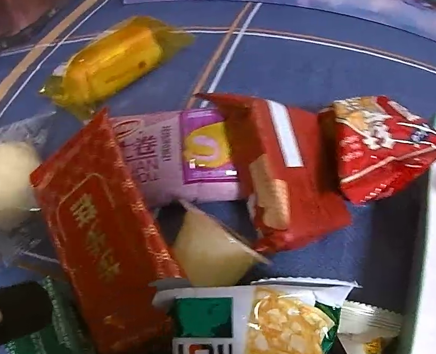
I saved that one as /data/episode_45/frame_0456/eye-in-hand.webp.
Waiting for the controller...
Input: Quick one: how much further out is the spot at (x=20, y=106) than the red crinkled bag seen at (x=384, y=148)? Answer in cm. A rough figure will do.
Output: 13 cm.
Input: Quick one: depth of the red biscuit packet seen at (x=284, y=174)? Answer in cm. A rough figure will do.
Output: 13 cm.
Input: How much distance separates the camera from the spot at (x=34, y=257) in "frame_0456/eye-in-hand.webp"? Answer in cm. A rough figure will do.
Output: 17 cm.
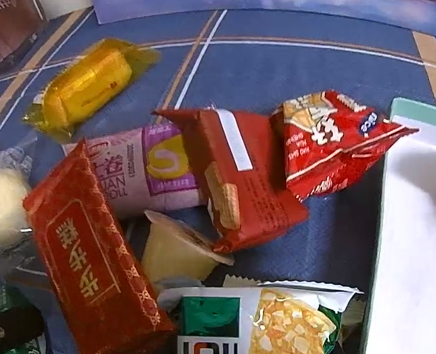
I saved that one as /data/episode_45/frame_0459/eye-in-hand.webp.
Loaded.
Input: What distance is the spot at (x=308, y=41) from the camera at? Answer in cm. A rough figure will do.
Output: 27 cm.
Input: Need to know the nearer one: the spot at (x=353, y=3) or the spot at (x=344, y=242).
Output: The spot at (x=344, y=242).
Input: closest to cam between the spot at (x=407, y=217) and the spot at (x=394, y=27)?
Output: The spot at (x=407, y=217).
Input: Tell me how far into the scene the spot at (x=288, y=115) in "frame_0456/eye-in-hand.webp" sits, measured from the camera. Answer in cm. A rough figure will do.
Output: 14 cm.
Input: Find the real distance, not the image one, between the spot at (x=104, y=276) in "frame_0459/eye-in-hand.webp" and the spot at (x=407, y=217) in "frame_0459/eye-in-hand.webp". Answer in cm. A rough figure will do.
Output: 16 cm.
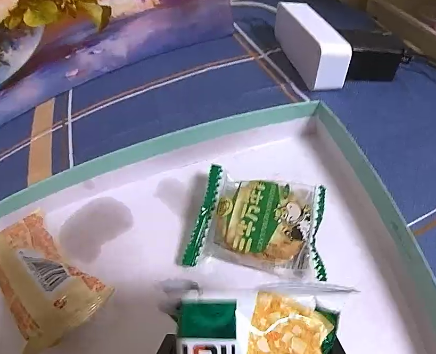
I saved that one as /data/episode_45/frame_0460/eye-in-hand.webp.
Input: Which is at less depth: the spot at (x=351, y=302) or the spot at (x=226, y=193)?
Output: The spot at (x=351, y=302).
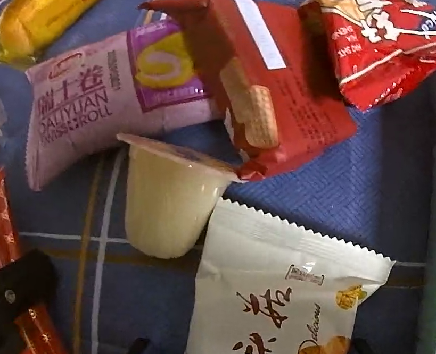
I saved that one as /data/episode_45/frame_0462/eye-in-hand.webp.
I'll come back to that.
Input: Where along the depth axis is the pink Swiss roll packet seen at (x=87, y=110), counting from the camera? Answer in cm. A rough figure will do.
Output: 12 cm.
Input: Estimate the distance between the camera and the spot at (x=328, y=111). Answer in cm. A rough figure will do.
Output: 11 cm.
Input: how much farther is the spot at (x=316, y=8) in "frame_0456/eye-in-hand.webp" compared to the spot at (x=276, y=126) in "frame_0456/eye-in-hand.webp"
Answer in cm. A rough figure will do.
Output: 15 cm.
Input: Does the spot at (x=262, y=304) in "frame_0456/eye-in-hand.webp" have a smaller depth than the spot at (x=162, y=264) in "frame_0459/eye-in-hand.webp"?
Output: Yes.
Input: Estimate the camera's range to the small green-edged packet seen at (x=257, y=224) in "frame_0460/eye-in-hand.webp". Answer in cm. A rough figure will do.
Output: 17 cm.
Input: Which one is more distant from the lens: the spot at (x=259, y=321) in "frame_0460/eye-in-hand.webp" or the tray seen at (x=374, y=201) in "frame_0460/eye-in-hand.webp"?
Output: The tray seen at (x=374, y=201) in "frame_0460/eye-in-hand.webp".
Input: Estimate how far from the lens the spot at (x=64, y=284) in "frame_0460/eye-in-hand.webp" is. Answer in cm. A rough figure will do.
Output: 15 cm.
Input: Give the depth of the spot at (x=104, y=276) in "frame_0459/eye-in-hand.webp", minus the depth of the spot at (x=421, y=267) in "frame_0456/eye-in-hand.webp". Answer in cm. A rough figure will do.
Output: 2 cm.
